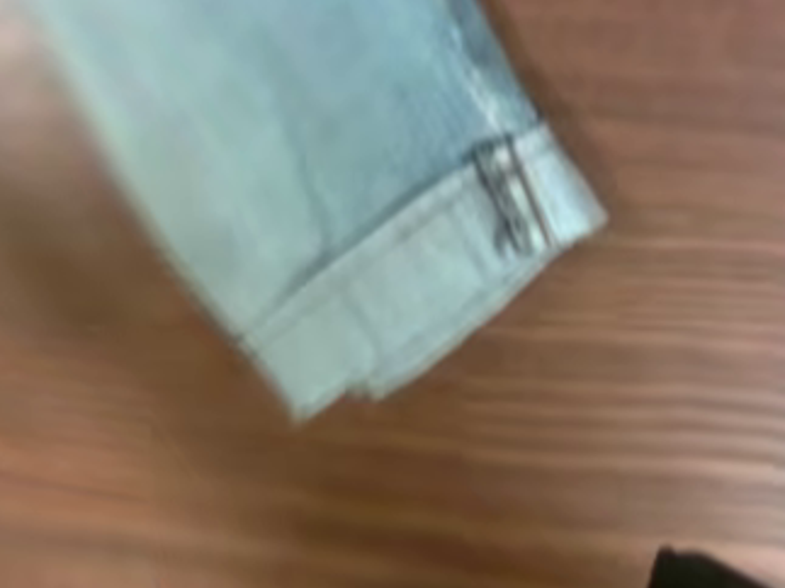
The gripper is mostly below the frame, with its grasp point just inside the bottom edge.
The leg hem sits 19 centimetres from the gripper's fingertips.
